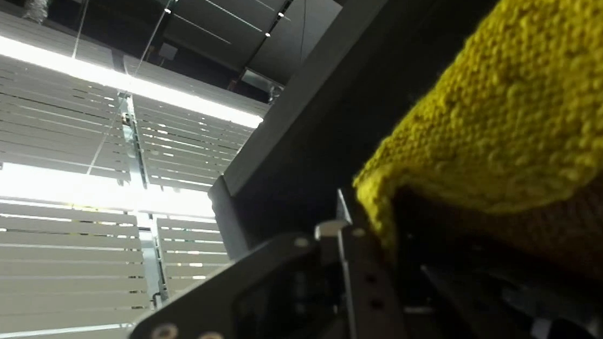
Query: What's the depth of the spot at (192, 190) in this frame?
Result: Estimated at 4.20 m.
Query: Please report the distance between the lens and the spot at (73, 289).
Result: Looks like 2.87 m.
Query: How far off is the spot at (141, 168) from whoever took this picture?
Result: I'd estimate 3.99 m.
